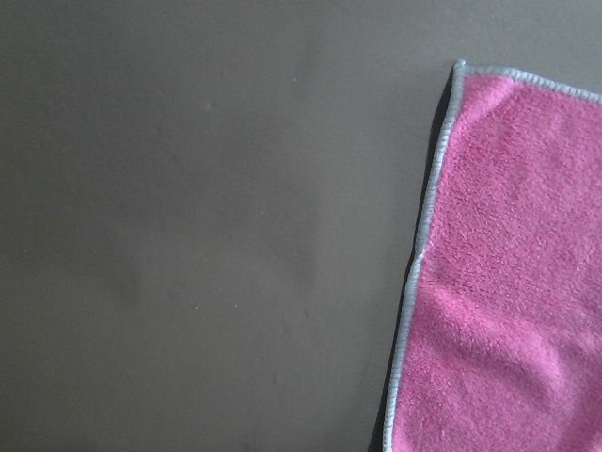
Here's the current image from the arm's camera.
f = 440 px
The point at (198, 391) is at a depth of 23.5 centimetres.
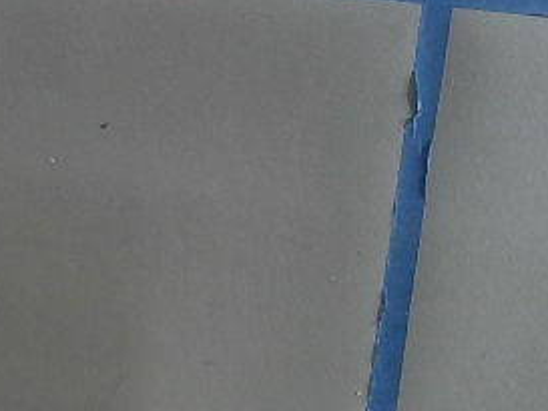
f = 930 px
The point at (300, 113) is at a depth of 32.9 centimetres.
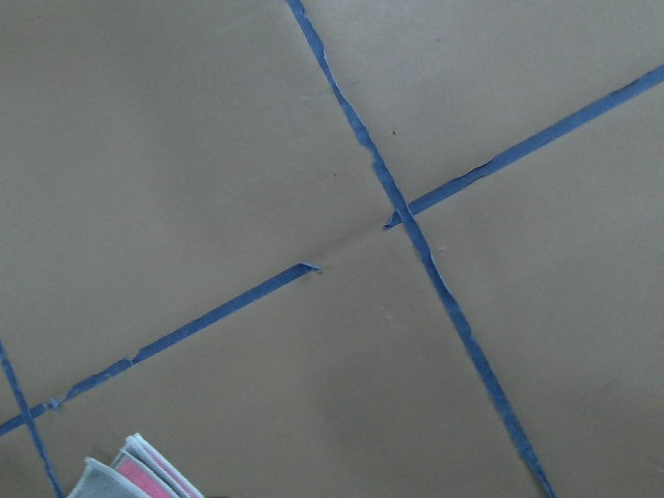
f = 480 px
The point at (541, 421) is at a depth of 34.0 centimetres.
